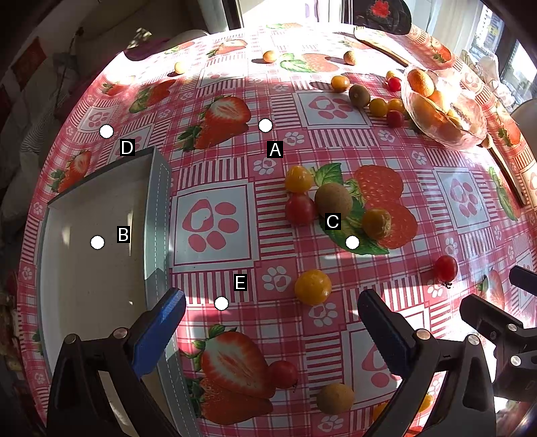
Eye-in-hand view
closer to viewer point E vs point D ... point E
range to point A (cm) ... 19
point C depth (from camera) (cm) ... 14
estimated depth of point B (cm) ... 16
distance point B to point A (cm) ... 21
